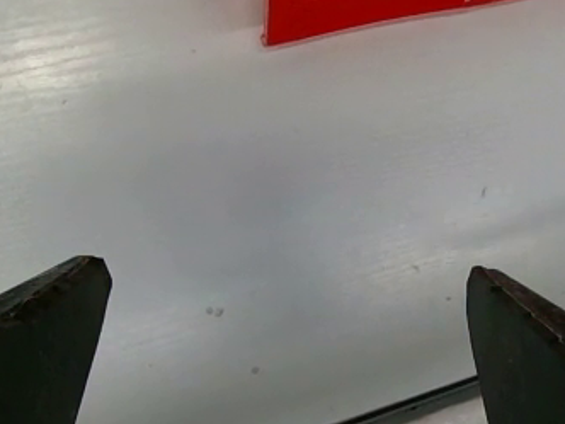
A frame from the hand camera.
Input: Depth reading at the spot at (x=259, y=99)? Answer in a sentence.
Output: The camera is separated from the spot at (x=259, y=99) by 13.2 inches.
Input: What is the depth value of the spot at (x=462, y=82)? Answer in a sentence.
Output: The camera sees the spot at (x=462, y=82) at a depth of 14.3 inches.
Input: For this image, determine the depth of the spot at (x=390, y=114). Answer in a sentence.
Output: Measured from the camera, the spot at (x=390, y=114) is 13.9 inches away.
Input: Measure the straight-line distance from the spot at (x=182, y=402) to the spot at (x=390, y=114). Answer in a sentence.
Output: A string stretched from the spot at (x=182, y=402) to the spot at (x=390, y=114) would measure 7.3 inches.
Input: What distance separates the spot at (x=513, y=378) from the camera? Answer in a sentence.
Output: The spot at (x=513, y=378) lies at roughly 4.5 inches from the camera.
